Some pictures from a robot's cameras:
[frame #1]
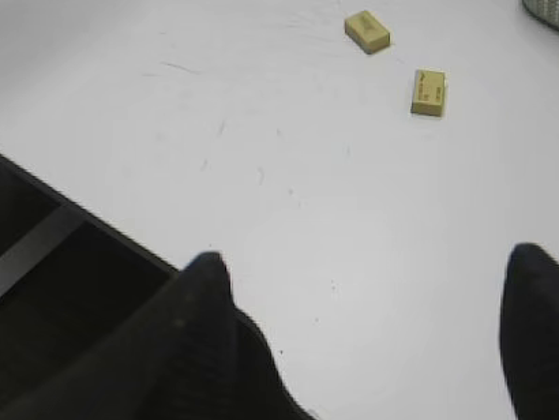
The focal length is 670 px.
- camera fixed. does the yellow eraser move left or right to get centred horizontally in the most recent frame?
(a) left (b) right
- a
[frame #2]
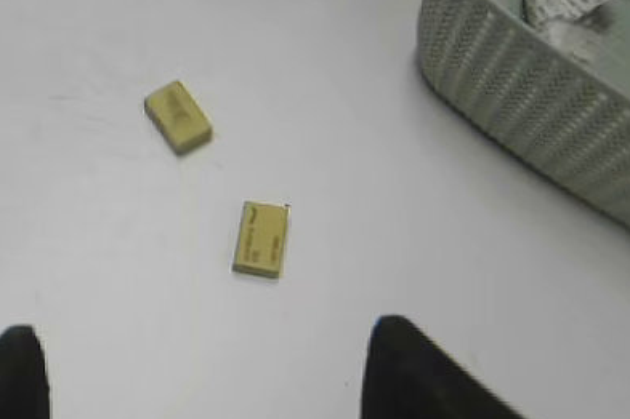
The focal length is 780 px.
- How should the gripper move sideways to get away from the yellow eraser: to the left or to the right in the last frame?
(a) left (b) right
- b
